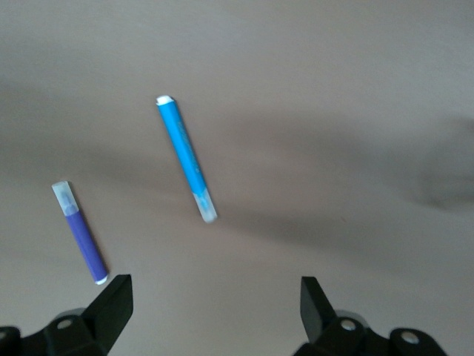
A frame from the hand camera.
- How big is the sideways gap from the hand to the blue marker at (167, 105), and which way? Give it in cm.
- Should be 5.3 cm to the left.
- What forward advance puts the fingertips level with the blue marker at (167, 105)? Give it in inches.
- Roughly 4.3 in ahead of the tips.
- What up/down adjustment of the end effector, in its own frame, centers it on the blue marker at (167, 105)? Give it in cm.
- Move 11.4 cm up.
